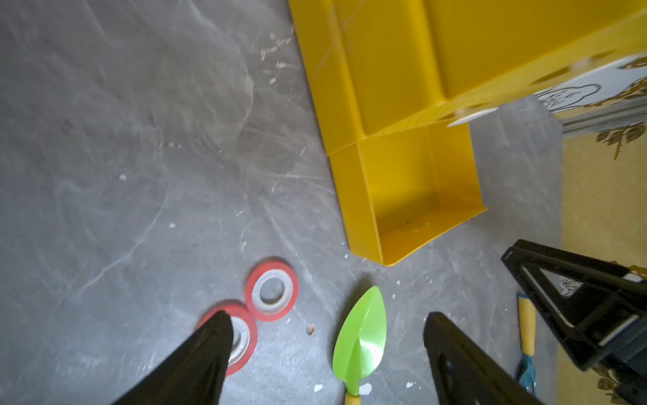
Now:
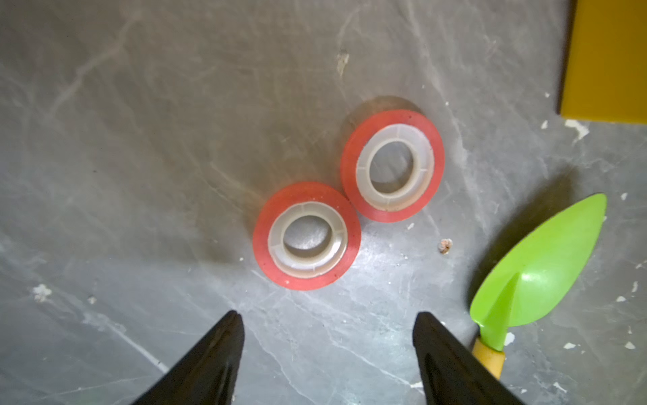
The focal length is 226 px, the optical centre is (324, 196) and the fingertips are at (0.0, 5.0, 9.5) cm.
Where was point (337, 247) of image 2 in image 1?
[243, 343]
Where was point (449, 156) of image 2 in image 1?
[302, 279]
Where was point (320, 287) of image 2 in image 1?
[233, 374]
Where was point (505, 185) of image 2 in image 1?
[335, 287]
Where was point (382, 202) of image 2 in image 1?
[268, 310]
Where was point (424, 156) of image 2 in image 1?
[287, 281]
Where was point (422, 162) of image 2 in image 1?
[287, 284]
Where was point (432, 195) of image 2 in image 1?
[295, 301]
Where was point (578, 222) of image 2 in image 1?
[372, 302]
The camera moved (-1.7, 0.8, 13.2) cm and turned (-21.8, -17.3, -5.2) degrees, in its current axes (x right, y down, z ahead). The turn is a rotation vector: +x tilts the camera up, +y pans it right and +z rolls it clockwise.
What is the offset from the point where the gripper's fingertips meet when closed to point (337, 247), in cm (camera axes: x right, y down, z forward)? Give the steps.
In image 1: (243, 343)
Lens distortion: small
Corrected for the turn = (243, 343) rotated by (21.8, 17.3, 5.2) degrees = (314, 233)
Parallax in x = 314 − 337 = -23 px
Pixels from centre = 314 − 324 = -10 px
Depth = (focal length × move right − pixels from centre × move ahead) / parallax = (226 × (-1.7) − (-10) × 13.2) / (-23) = (-384.2 − (-132)) / (-23) = -252.2 / (-23) = 11.0 cm
Right of the camera ≈ 0.6 cm
Down from the camera ≈ 2.3 cm
Offset = (right, down, depth) − fingertips = (0.6, 2.3, 11.0) − (0.0, 5.0, 9.5) = (0.6, -2.7, 1.5) cm
Would the fingertips close on that exact spot? no
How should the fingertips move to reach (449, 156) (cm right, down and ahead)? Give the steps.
In image 1: (302, 279)
Lens distortion: small
Corrected for the turn = (302, 279) rotated by (21.8, 17.3, 5.2) degrees = (368, 190)
Parallax in x = 368 − 449 = -81 px
Pixels from centre = 368 − 324 = 44 px
Depth = (focal length × move right − pixels from centre × move ahead) / parallax = (226 × (-1.7) − 44 × 13.2) / (-81) = (-384.2 − 580.8) / (-81) = -965 / (-81) = 11.9 cm
Right of the camera = (x − centre x) × depth / focal length = (449 − 324) × 11.9 / 226 = 6.6 cm
Down from the camera = (y − centre y) × depth / focal length = (156 − 196) × 11.9 / 226 = -2.1 cm
Offset = (right, down, depth) − fingertips = (6.6, -2.1, 11.9) − (0.0, 5.0, 9.5) = (6.6, -7.1, 2.4) cm
Would the fingertips close on that exact spot? no
